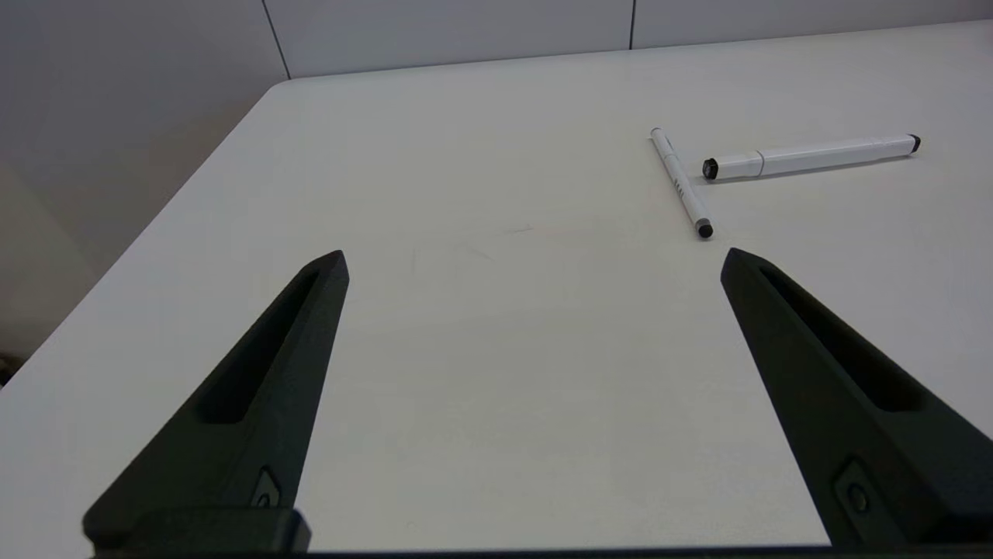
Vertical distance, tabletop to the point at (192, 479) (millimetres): 130
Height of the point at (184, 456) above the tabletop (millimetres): 130
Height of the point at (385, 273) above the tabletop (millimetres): 0
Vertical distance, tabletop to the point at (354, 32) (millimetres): 43
